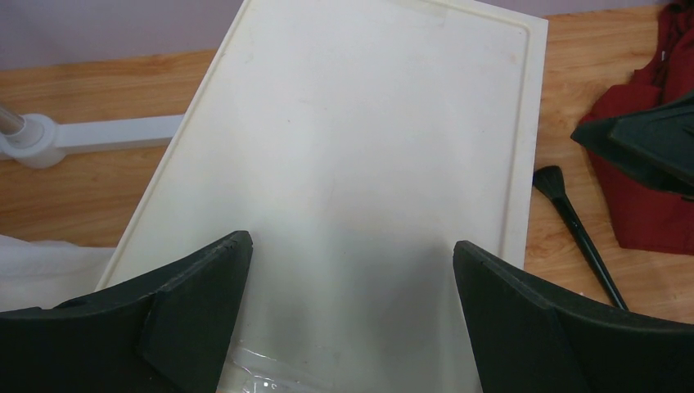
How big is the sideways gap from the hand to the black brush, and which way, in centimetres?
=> 23.2 cm to the right
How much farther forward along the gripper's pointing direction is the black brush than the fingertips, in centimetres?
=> 21.6 cm
